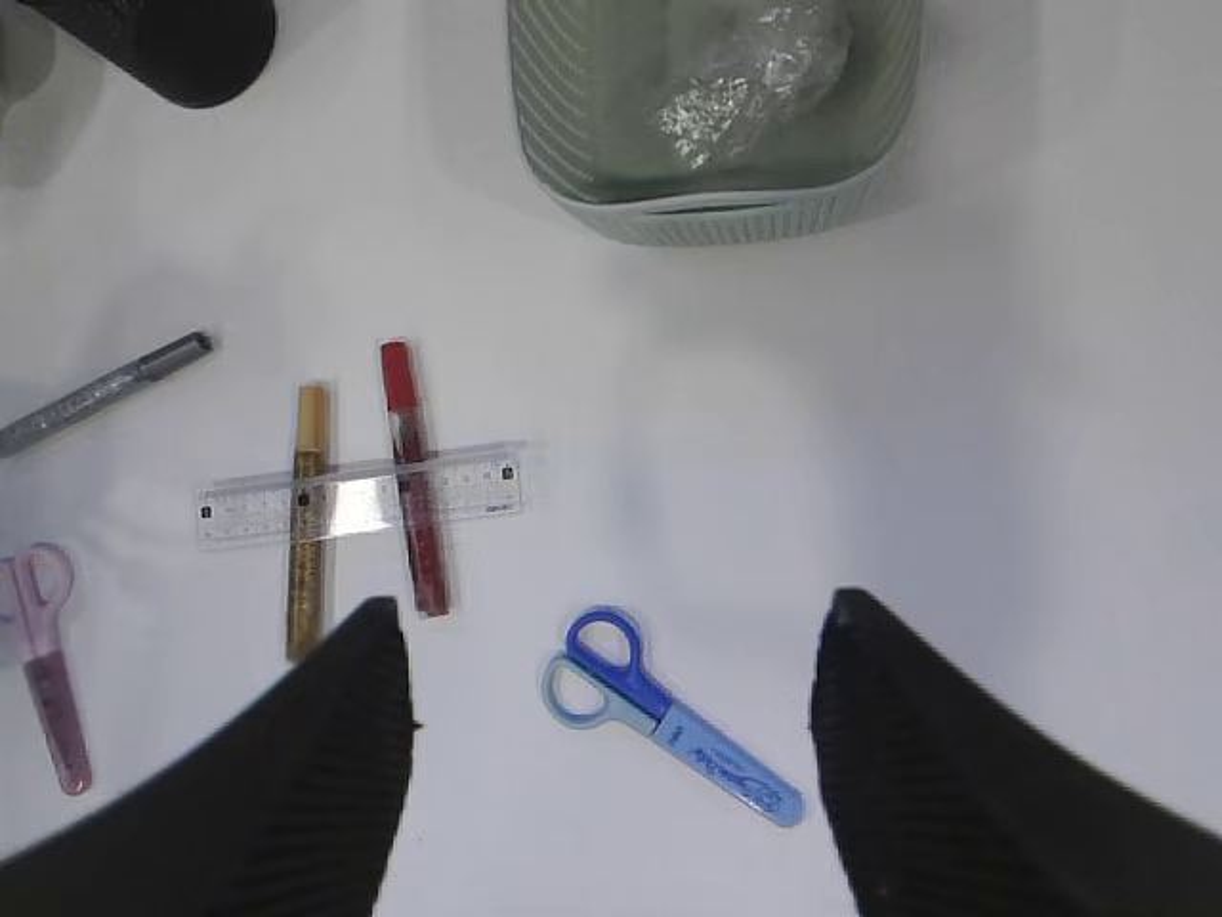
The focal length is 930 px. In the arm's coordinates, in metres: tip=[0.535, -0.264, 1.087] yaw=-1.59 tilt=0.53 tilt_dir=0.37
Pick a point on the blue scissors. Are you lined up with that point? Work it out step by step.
Blue scissors: at (667, 719)
Where the gripper would land: (740, 522)
Gap right in the picture ≈ -0.032 m
Gap up in the picture ≈ -0.084 m
Picture right, in the arm's axes = (cos(yaw), sin(yaw)) = (cos(-1.59), sin(-1.59)) = (-0.019, -1.000)
Picture up, in the arm's axes = (-sin(yaw), cos(yaw)) = (1.000, -0.019)
Move = gap right · picture right + gap up · picture up = -0.032 · (-0.019, -1.000) + (-0.084) · (1.000, -0.019) = (-0.083, 0.034) m
New position = tip + move = (0.535, -0.264) + (-0.083, 0.034) = (0.452, -0.230) m
Length of the move = √((-0.083)² + 0.034²) = 0.090 m
Lined up (within 0.02 m)? 0.090 ≥ 0.02, so no
